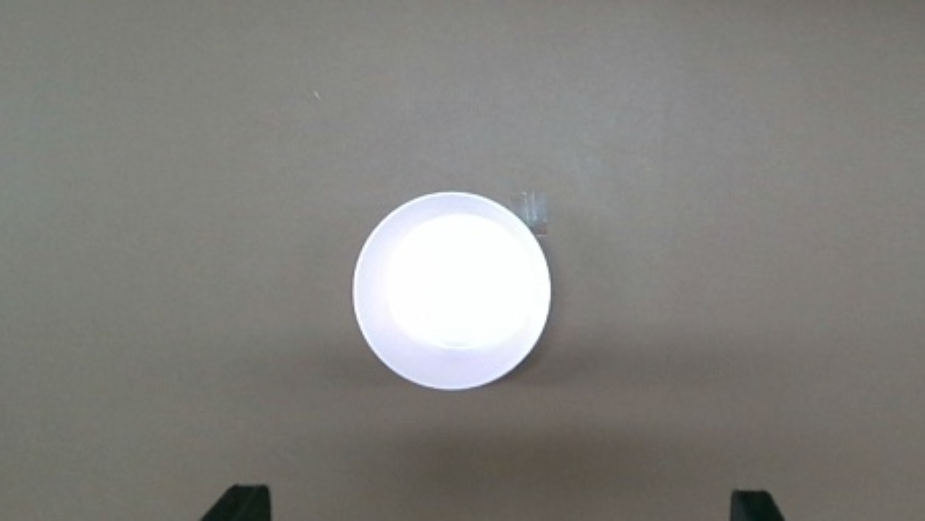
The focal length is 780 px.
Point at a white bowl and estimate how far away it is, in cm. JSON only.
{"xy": [451, 271], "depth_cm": 51.4}
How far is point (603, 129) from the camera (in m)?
0.520
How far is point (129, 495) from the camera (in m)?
0.506
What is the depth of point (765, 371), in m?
0.517
